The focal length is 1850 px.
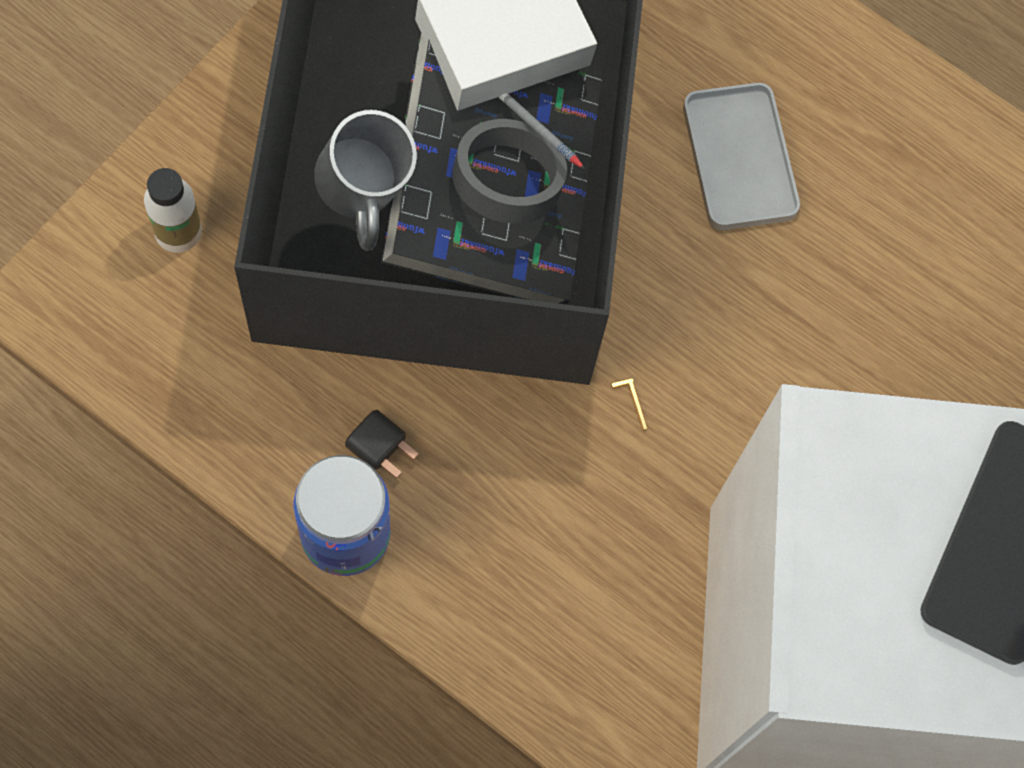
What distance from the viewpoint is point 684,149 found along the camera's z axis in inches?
67.46

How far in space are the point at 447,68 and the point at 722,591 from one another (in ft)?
1.614

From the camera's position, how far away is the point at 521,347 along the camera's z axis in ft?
5.132

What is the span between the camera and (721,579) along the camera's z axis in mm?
1494

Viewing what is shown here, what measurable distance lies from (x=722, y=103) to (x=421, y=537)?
19.71 inches

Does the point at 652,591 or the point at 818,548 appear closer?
the point at 818,548

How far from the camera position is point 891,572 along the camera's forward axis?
1.253m

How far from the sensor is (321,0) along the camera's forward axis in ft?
5.714

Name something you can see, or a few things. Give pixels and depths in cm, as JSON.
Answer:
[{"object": "mug", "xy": [367, 166], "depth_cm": 157.1}, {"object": "pen", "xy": [541, 129], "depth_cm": 155.1}]

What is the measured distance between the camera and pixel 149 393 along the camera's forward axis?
1.610 metres

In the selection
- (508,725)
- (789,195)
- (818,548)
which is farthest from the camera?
(789,195)

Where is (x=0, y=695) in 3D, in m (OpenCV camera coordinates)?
(-0.592, 0.361, 2.146)

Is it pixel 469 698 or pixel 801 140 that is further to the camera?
pixel 801 140

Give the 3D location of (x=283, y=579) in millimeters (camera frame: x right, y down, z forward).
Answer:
(-272, 233, 2208)

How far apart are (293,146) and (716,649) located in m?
0.599

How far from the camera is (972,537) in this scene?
125.6cm

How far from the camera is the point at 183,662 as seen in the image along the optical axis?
2.169 meters

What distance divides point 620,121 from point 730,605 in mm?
436
